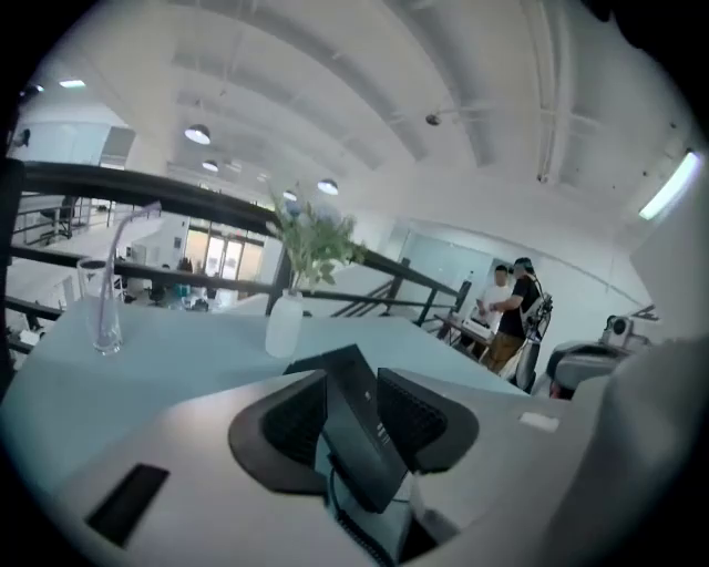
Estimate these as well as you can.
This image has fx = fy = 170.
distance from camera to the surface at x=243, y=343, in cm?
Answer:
29.0
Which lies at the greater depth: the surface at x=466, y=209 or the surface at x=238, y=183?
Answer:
surface at x=238, y=183
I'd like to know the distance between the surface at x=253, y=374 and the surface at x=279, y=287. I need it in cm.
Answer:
31.9
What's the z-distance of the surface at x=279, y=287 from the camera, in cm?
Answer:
51.0
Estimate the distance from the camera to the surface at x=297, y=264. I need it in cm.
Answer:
30.6
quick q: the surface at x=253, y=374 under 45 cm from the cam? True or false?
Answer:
True
